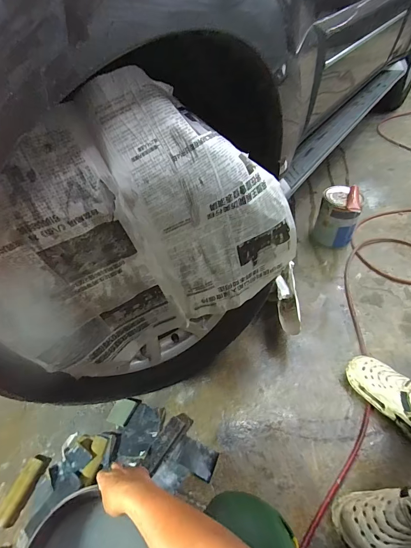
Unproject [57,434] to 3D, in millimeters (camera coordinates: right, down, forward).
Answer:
(-420, 455, 899)

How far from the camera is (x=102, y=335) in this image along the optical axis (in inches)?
28.00

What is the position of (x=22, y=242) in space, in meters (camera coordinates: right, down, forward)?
(-0.276, -0.048, 0.474)

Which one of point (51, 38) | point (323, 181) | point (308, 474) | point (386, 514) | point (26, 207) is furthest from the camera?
point (323, 181)

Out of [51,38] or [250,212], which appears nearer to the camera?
[51,38]

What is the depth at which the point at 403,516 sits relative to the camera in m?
0.67

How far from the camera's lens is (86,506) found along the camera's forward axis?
24.90 inches

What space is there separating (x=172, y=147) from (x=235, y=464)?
785 mm

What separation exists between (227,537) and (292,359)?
693mm

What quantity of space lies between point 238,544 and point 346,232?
1242mm

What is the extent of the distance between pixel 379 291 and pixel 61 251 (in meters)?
1.16

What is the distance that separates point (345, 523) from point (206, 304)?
0.57m

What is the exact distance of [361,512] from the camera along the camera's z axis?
70.5 cm

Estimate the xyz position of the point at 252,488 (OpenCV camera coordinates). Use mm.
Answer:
(117, 534, 787)

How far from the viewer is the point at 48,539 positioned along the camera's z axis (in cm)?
59.0

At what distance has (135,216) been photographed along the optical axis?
0.52 metres

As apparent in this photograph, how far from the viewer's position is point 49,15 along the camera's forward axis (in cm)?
27.9

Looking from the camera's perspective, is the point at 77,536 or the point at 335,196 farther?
the point at 335,196

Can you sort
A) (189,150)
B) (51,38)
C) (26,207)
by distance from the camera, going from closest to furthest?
(51,38) → (26,207) → (189,150)

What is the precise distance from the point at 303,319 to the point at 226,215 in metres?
0.65

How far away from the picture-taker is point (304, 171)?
1181 mm

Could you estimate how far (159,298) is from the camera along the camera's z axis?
72.2 centimetres
